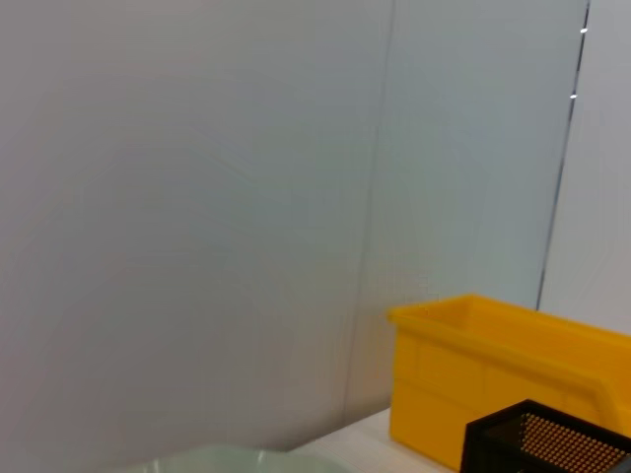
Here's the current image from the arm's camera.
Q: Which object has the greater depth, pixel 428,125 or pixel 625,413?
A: pixel 428,125
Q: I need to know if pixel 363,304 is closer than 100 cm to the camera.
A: yes
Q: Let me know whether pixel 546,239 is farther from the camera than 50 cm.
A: yes
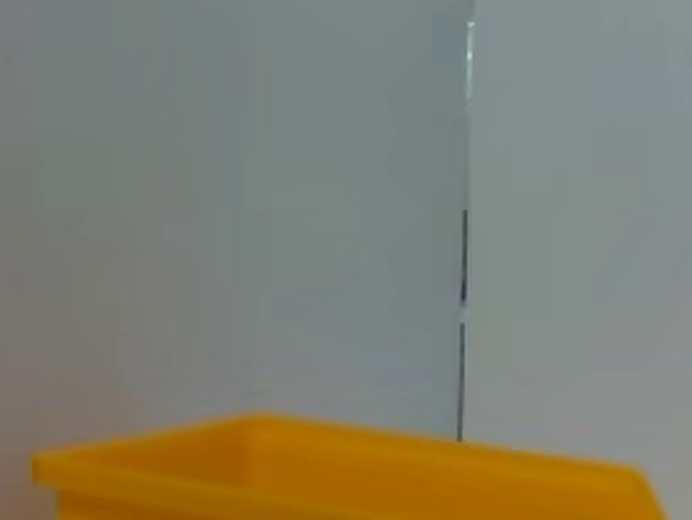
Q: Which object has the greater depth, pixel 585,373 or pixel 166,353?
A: pixel 585,373
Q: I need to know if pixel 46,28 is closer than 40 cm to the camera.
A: no
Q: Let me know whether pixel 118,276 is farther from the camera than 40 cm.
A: yes
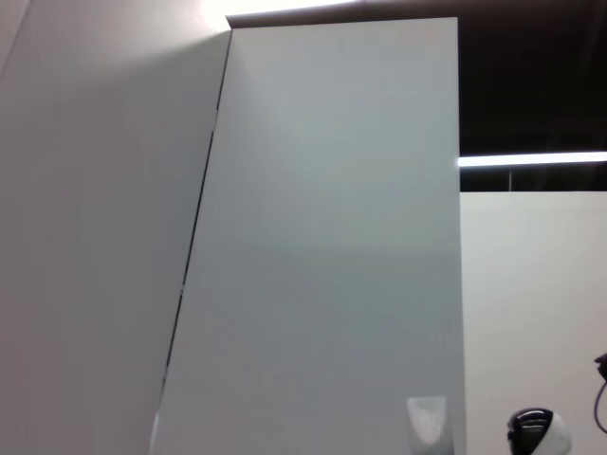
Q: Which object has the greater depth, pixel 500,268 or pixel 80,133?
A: pixel 500,268
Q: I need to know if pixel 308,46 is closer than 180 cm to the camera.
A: yes
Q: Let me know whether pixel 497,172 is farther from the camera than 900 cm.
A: no
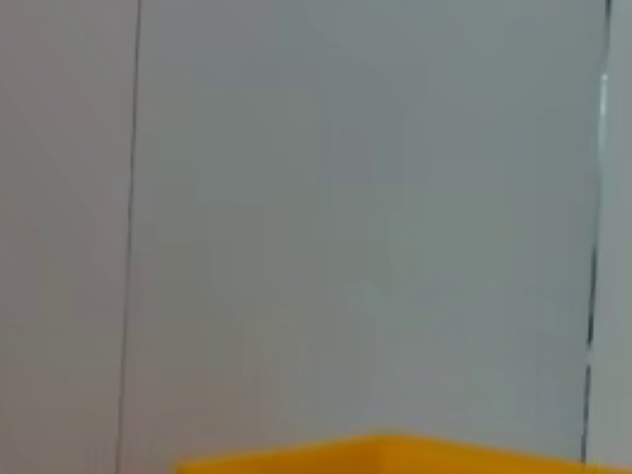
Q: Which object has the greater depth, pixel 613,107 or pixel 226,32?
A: pixel 613,107
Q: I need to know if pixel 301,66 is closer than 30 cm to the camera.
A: no
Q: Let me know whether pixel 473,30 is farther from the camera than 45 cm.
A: yes
